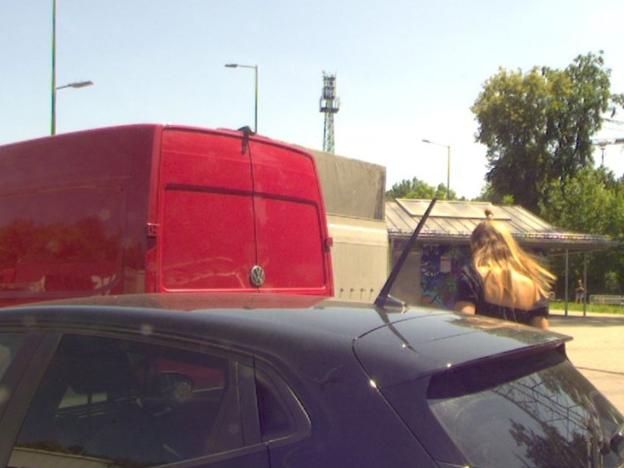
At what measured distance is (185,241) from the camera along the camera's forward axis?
517 centimetres

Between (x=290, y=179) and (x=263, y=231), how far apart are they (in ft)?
1.63

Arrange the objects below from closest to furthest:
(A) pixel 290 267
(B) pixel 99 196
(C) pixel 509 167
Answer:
(B) pixel 99 196 → (A) pixel 290 267 → (C) pixel 509 167

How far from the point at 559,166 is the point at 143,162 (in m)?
60.7

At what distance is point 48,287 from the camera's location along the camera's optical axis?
221 inches

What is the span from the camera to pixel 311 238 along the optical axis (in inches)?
240

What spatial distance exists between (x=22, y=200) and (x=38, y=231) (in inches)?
13.4

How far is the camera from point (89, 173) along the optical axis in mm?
5483

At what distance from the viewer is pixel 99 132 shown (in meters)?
5.51

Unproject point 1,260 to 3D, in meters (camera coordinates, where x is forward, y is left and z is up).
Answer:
(6.06, 2.28, -0.20)

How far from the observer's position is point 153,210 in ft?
16.6

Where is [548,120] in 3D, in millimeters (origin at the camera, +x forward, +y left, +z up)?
(60748, -18581, 8550)

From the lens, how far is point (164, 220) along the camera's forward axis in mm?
5109

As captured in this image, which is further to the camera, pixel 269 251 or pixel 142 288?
pixel 269 251

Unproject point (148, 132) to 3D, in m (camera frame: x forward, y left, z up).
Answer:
(5.21, 1.03, 0.62)

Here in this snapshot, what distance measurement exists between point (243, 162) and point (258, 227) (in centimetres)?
45

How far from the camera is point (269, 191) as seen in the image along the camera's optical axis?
578 cm

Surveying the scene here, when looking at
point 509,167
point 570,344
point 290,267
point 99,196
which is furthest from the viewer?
point 509,167

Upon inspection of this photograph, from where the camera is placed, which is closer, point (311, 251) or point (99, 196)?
point (99, 196)

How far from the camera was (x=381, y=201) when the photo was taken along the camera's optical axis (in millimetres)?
9560

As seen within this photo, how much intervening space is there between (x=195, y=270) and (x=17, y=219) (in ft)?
5.35

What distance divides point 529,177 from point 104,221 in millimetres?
61287

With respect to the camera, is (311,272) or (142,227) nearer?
(142,227)
